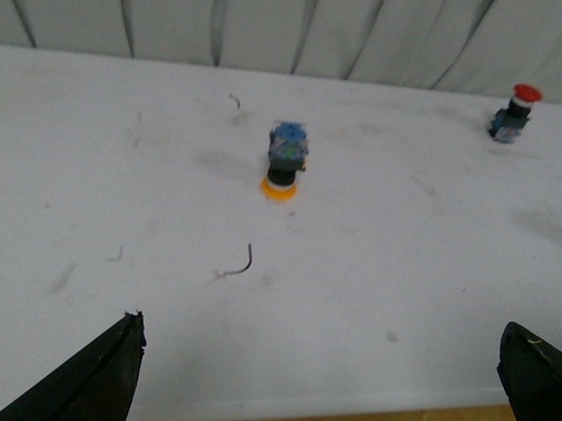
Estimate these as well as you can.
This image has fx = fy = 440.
### What distance separates pixel (196, 362) from the camera?
I'd estimate 31.3 cm.

### Compute the depth of pixel (39, 276) in camera coordinates.
Somewhere near 34.2 cm.

### Distance, pixel (162, 104) to pixel (409, 306)?
Approximately 37.3 cm.

### Seen from the camera, which is farther off, pixel (185, 112) or pixel (310, 393)?
Pixel (185, 112), it's more distant.

